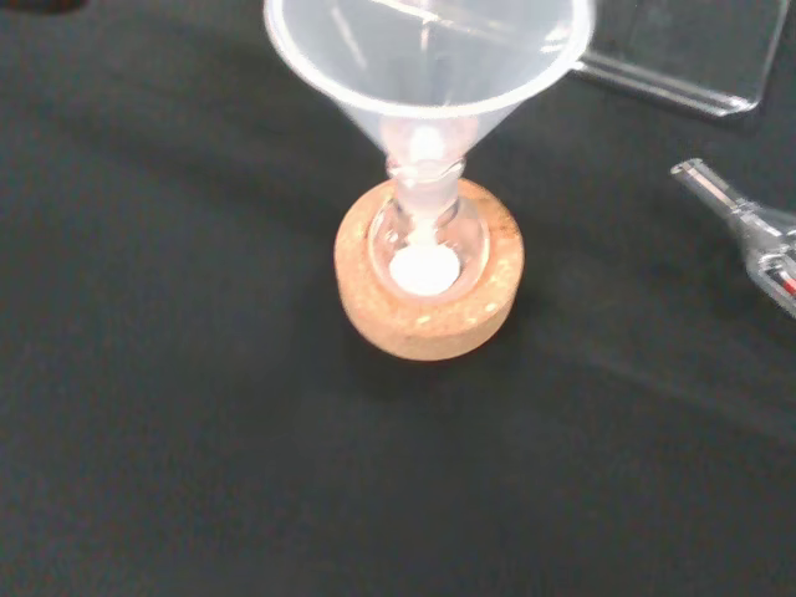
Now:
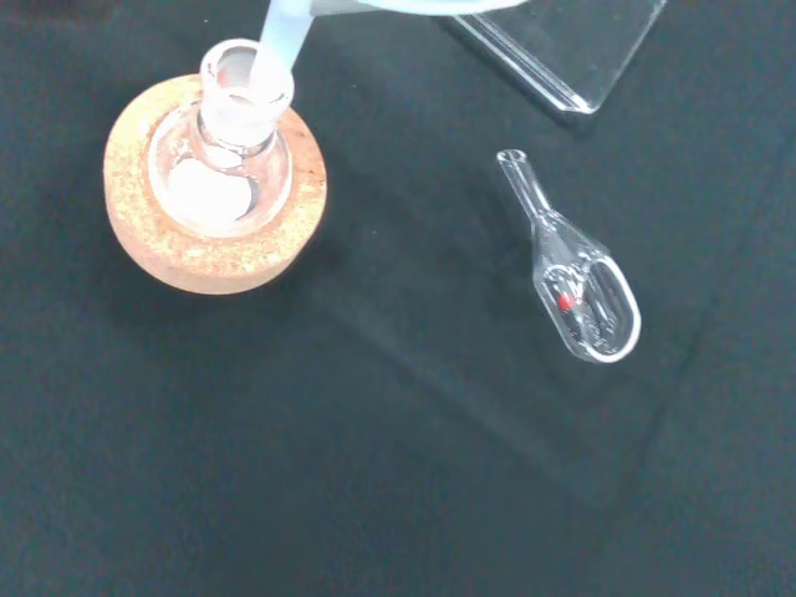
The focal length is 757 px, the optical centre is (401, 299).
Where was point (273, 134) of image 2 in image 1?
[464, 197]
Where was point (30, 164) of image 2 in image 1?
[278, 292]
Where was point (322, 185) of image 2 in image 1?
[517, 235]
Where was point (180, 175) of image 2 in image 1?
[398, 263]
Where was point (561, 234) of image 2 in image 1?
[765, 222]
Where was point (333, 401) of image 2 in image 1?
[584, 431]
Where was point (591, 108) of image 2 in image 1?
[751, 104]
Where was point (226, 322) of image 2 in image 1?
[465, 381]
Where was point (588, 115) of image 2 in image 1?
[750, 110]
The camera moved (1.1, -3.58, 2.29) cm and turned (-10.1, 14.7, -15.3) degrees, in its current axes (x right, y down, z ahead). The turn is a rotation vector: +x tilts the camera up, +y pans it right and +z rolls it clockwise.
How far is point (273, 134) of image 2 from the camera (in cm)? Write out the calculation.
Match in image 1: (464, 197)
Lens distortion: small
Without the rotation = (464, 197) rotated by (10.1, -14.7, 15.3) degrees = (313, 51)
Disparity in y = 51 − 134 = -83 px
Pixels from centre = 51 − 299 = -248 px
Depth = (focal length × move down − pixels from centre × move ahead) / disparity = (757 × (-3.58) − (-248) × 2.29) / (-83) = (-2710.06 − (-567.92)) / (-83) = -2142.14 / (-83) = 25.8 cm
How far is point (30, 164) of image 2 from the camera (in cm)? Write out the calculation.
Match in image 1: (278, 292)
Lens distortion: small
Without the rotation = (278, 292) rotated by (10.1, -14.7, 15.3) degrees = (88, 88)
Disparity in y = 88 − 164 = -76 px
Pixels from centre = 88 − 299 = -211 px
Depth = (focal length × move down − pixels from centre × move ahead) / disparity = (757 × (-3.58) − (-211) × 2.29) / (-76) = (-2710.06 − (-483.19)) / (-76) = -2226.87 / (-76) = 29.3 cm
